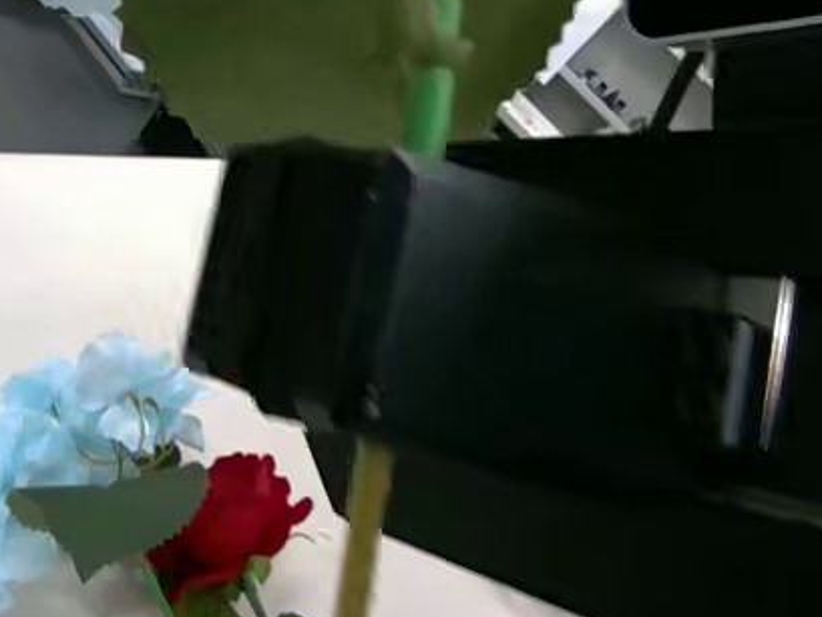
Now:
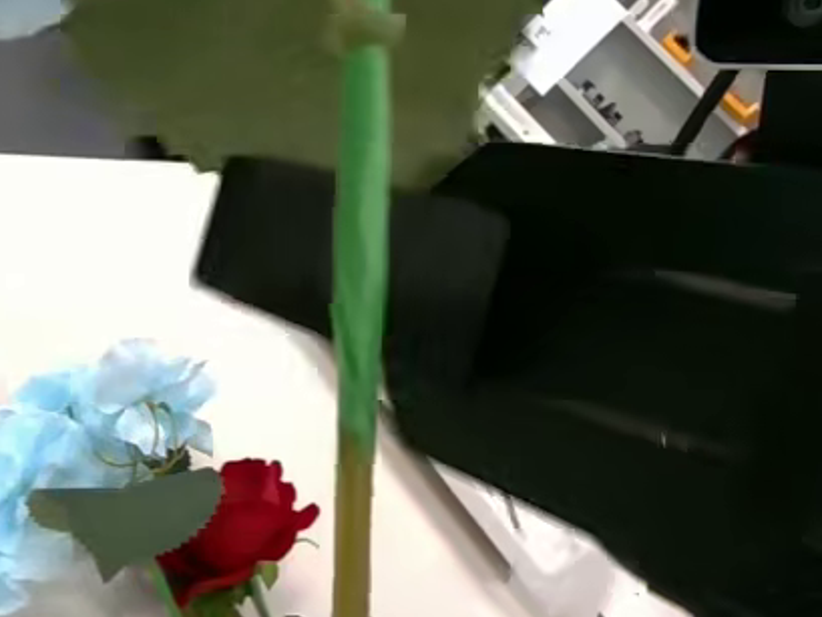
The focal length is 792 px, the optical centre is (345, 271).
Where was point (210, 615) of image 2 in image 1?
[202, 613]
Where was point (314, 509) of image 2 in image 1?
[308, 503]
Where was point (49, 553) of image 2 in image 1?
[32, 553]
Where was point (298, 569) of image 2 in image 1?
[293, 565]
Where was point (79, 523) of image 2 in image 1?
[56, 521]
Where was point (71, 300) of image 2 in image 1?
[59, 298]
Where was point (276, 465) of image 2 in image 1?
[268, 459]
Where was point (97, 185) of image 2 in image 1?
[86, 183]
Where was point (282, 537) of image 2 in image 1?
[275, 532]
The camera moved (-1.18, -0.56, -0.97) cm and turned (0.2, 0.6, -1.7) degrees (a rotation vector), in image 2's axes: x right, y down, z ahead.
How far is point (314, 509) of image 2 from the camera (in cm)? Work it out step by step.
Match in image 1: (308, 503)
Lens distortion: small
With the camera's turn undone = (308, 503) rotated by (-0.2, -0.6, 1.7) degrees = (293, 505)
Parallax in x = 293 - 314 = -21 px
Pixels from centre = 293 - 345 = -52 px
Depth = (focal length * move right - pixels from centre * move ahead) / parallax = (792 * (-1.18) - (-52) * (-0.97)) / (-21) = (-934.56 - 50.44) / (-21) = -985 / (-21) = 46.9 cm
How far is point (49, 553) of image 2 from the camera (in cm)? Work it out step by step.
Match in image 1: (32, 553)
Lens distortion: small
With the camera's turn undone = (32, 553) rotated by (-0.2, -0.6, 1.7) degrees = (14, 548)
Parallax in x = 14 - 49 = -35 px
Pixels from centre = 14 - 345 = -331 px
Depth = (focal length * move right - pixels from centre * move ahead) / parallax = (792 * (-1.18) - (-331) * (-0.97)) / (-35) = (-934.56 - 321.07) / (-35) = -1255.63 / (-35) = 35.9 cm
